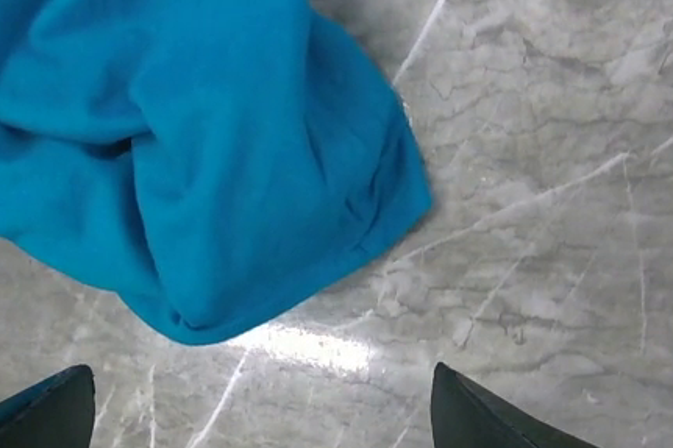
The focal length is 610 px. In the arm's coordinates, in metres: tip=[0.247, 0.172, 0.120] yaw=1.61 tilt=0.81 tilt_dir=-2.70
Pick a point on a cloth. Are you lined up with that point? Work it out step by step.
Cloth: pixel (141, 105)
Spot straight below the gripper: (373, 315)
Offset right in the image: about -0.068 m
Offset up in the image: about 0.078 m
Image right, in the arm's axes = (cos(yaw), sin(yaw)) = (cos(1.61), sin(1.61)) = (-0.039, 0.999)
Image up, in the arm's axes = (-sin(yaw), cos(yaw)) = (-0.999, -0.039)
Move = offset right * image right + offset up * image up = -0.068 * (-0.039, 0.999) + 0.078 * (-0.999, -0.039) = (-0.075, -0.071) m
Target = tip + move = (0.247, 0.172) + (-0.075, -0.071) = (0.172, 0.101) m
Length of the move = sqrt((-0.075)^2 + (-0.071)^2) = 0.103 m
Lined up (within 0.02 m)? 0.103 >= 0.02, so no
